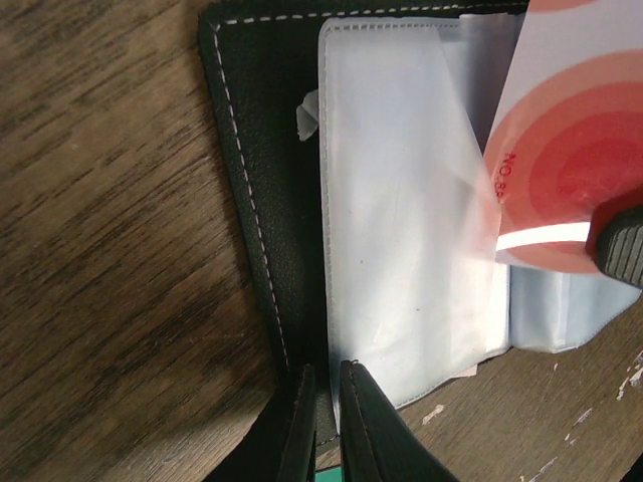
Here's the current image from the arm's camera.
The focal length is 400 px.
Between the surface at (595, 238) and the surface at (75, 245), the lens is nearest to the surface at (75, 245).
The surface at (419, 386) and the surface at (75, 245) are 3.5 inches apart.
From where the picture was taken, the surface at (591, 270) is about 3.9 inches away.
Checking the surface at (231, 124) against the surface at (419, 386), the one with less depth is the surface at (231, 124).
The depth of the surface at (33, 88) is 2.4 inches.
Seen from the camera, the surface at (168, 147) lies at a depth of 2.8 inches.
